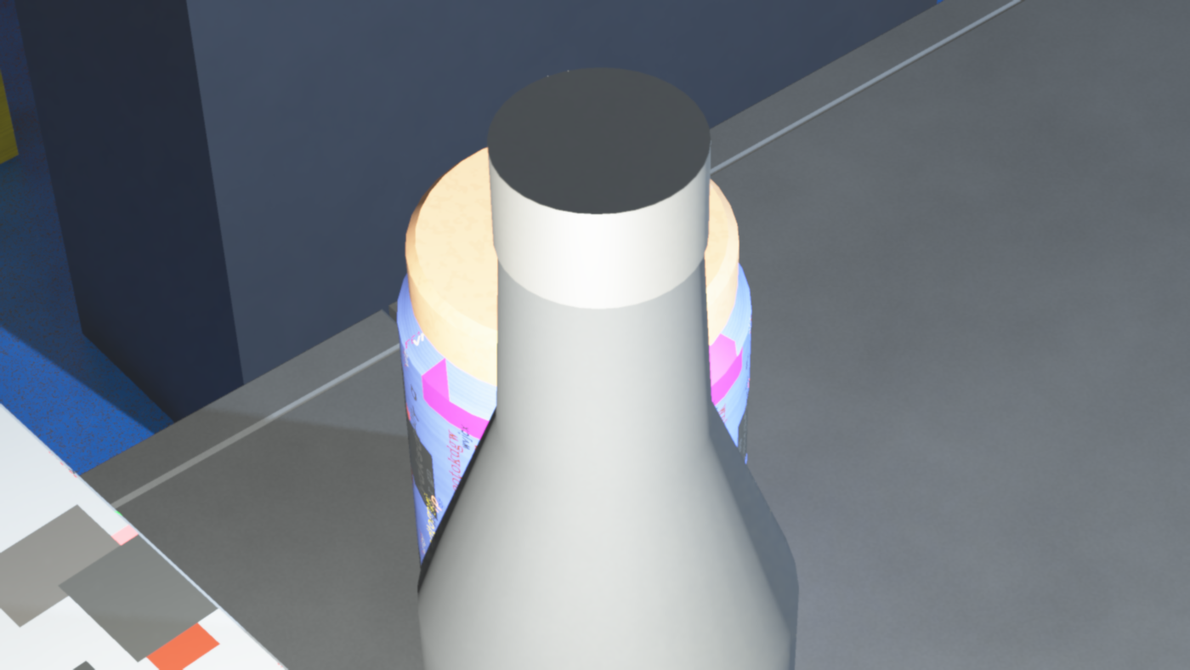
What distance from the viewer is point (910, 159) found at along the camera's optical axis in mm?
722

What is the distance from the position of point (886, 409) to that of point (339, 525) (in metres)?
0.130

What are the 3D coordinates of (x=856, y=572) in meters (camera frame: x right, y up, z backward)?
(0.058, -0.052, -0.626)

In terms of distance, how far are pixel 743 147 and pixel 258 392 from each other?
0.476ft

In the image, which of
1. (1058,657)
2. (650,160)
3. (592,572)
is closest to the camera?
(650,160)

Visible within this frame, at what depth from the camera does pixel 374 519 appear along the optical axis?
63.9cm

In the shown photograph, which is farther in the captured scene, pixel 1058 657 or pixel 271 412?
pixel 271 412

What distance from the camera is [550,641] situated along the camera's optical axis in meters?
0.418

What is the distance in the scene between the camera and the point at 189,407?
8.279ft

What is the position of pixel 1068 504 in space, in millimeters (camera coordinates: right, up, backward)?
(107, -38, -639)

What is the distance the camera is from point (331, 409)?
0.663 metres

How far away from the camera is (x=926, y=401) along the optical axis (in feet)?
2.172

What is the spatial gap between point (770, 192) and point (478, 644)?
1.005 ft

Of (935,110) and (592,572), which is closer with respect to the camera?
(592,572)

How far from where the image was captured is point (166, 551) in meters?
0.633

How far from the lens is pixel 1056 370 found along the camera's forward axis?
66.9cm

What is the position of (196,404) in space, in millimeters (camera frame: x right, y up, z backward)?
(-352, -61, -2503)

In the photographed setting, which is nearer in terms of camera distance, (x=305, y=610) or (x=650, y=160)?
(x=650, y=160)

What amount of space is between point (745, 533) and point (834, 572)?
206 mm

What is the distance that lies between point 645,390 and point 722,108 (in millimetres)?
2255

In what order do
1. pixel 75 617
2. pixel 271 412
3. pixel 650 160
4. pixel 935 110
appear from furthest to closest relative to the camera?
pixel 935 110
pixel 271 412
pixel 75 617
pixel 650 160

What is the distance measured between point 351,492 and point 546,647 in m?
0.232

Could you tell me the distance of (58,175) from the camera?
8.200 ft
